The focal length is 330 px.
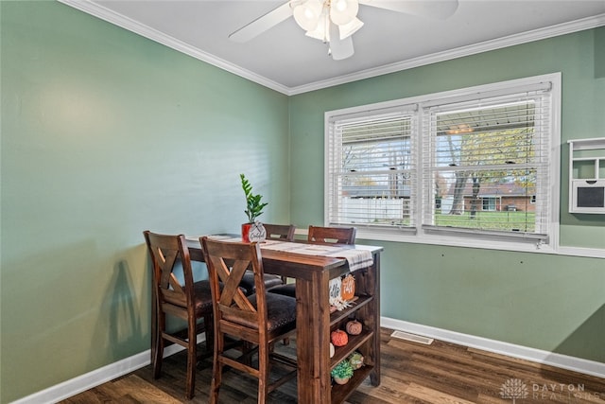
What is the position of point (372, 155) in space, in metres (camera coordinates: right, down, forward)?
(0.72, -0.47, 3.40)

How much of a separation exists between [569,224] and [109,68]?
11.4 ft

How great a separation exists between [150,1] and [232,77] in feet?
3.61

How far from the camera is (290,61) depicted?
3.10 m

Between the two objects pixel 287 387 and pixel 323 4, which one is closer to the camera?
pixel 323 4

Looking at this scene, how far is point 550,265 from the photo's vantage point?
2.51 metres

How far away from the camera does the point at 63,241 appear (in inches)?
82.5

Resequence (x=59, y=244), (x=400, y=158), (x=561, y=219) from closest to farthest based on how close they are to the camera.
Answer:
1. (x=59, y=244)
2. (x=561, y=219)
3. (x=400, y=158)

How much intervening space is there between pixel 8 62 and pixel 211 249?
5.09 feet

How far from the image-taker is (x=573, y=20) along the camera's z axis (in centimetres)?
237

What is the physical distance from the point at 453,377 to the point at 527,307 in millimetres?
850

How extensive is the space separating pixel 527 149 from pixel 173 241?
2678 millimetres

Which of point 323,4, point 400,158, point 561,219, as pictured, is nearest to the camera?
point 323,4

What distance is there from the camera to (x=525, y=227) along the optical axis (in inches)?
103

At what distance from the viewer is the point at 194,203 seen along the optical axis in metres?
2.87

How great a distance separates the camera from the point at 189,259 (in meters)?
2.04

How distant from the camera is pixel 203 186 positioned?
2.96 metres

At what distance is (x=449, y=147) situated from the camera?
294 cm

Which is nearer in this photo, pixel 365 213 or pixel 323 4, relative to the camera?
pixel 323 4

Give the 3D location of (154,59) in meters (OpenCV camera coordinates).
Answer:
(-1.15, -1.11, 2.59)

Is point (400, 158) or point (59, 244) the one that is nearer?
point (59, 244)

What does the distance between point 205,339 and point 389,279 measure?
69.8 inches

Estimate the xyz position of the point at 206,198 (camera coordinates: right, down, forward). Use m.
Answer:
(-0.86, -0.03, 2.98)
